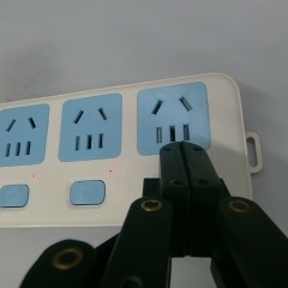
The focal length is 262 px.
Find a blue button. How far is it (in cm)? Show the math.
Position in the image: (88, 193)
Opposite edges: (87, 180), (87, 204)
Span in pixels = 204 - 180 = 24 px
True span ≈ 1.1 cm
Depth = focal length * true span / span in pixels = 262 * 1.1 / 24 = 12.0 cm
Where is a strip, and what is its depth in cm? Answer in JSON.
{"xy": [91, 149], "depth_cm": 12.8}
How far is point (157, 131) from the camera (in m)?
0.122
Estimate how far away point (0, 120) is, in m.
0.147
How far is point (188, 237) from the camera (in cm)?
7.8
